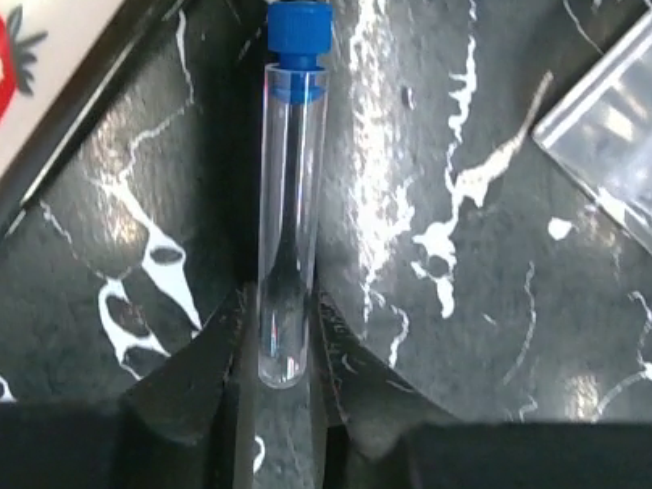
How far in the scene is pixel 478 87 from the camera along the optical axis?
0.14m

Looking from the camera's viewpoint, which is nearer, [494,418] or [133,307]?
[133,307]

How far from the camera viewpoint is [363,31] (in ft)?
0.44

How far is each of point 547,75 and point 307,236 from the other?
6.5 cm

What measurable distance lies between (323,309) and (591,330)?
0.09m

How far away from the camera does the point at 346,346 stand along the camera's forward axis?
0.344 feet

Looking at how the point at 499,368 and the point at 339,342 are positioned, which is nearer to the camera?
the point at 339,342

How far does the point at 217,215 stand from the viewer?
146mm

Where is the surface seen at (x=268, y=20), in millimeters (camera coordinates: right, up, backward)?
(-11, 43, -119)

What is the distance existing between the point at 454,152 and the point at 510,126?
0.01m

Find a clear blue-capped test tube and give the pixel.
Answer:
(291, 199)

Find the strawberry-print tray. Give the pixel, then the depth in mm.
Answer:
(20, 134), 123 mm

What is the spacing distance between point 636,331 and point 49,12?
16.5 centimetres

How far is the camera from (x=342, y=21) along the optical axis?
0.432ft

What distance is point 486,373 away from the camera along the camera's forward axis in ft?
0.57

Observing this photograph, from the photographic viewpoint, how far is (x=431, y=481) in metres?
0.04

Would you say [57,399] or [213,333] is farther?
[57,399]

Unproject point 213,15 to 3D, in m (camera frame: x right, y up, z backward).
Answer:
(-0.023, 0.048, -0.128)

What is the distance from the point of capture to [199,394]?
3.26 inches
